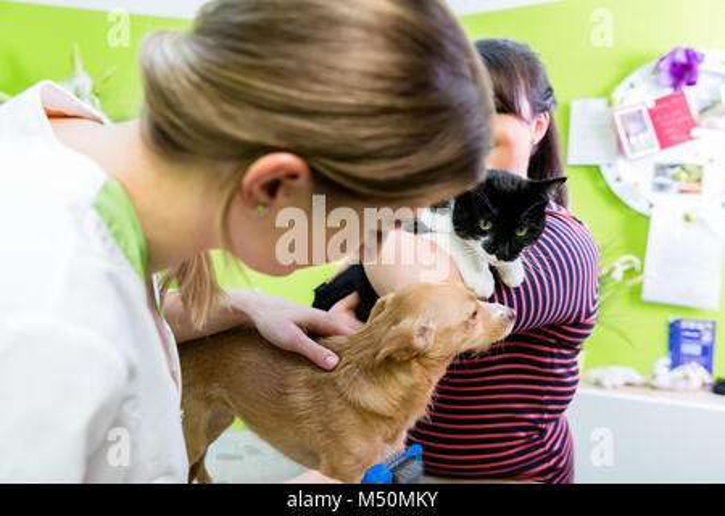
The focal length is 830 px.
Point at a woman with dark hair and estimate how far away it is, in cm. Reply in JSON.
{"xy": [548, 307], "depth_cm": 132.7}
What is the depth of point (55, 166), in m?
0.971
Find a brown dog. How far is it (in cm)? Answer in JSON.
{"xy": [337, 395], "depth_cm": 128.8}
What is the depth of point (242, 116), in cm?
97.4
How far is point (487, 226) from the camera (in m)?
1.416
